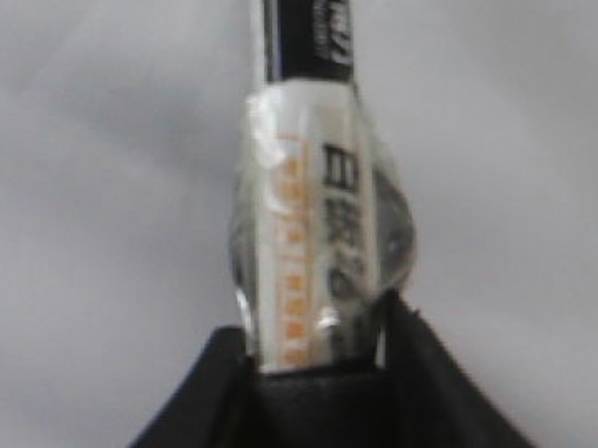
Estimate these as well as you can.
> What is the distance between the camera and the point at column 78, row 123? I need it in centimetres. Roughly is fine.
20
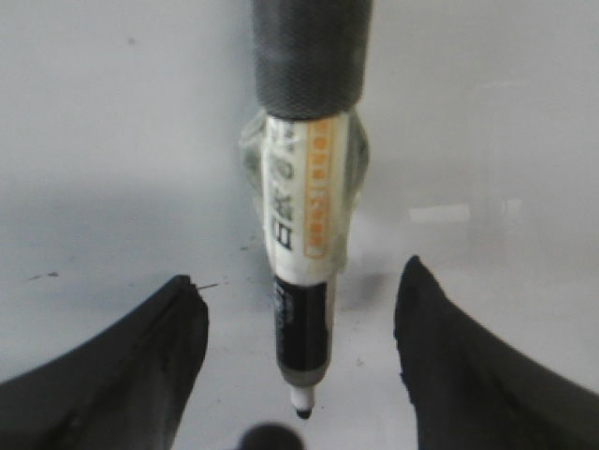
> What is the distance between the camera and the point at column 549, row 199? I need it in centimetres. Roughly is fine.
12
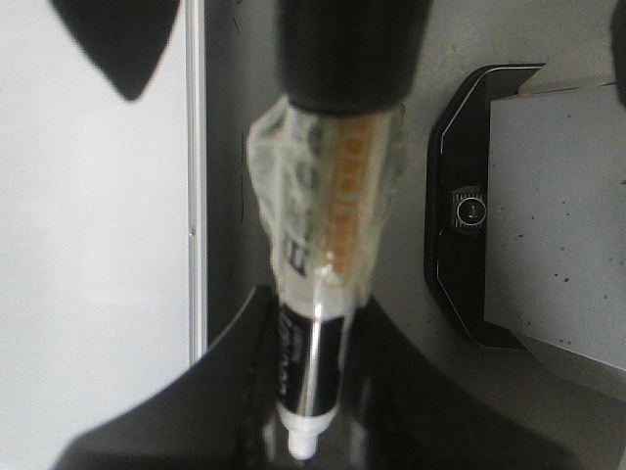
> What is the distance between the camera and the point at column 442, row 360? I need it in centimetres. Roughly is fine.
101
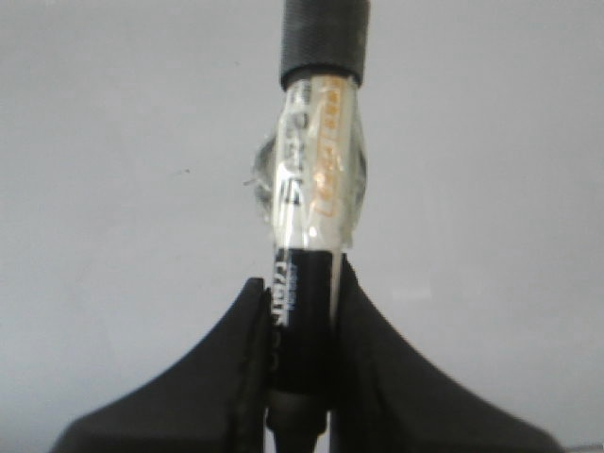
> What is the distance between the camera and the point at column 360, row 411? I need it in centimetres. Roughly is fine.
7
